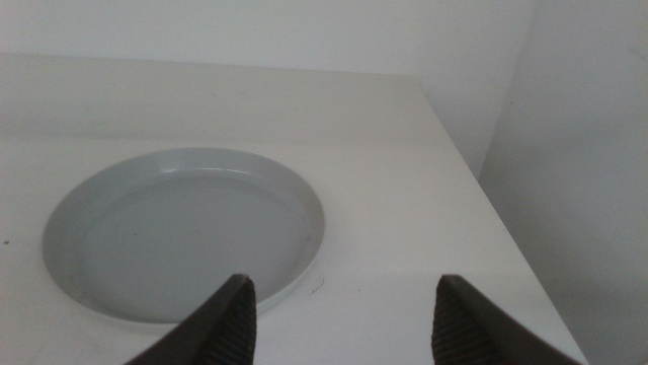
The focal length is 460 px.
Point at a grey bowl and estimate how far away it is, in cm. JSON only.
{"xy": [183, 228], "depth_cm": 33.9}
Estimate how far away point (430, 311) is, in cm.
29.4
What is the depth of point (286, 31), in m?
0.595
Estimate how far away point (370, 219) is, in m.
0.366
